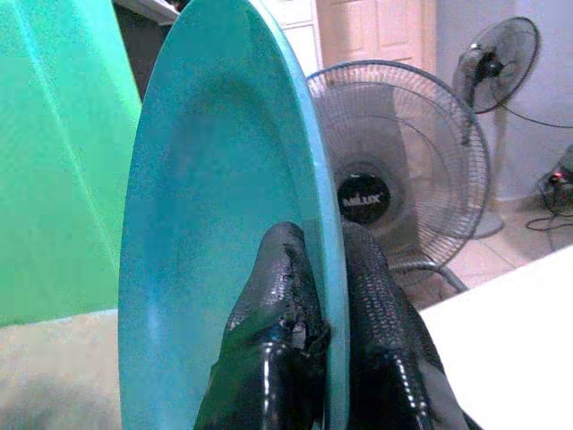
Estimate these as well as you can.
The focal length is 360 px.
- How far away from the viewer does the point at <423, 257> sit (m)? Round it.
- 0.74 m
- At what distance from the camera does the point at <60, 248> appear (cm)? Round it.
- 44 cm
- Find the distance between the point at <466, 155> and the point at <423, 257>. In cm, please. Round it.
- 22 cm
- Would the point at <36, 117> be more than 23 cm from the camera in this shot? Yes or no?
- yes
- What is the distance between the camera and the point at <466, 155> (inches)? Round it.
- 26 in
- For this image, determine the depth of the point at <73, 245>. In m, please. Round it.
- 0.43 m
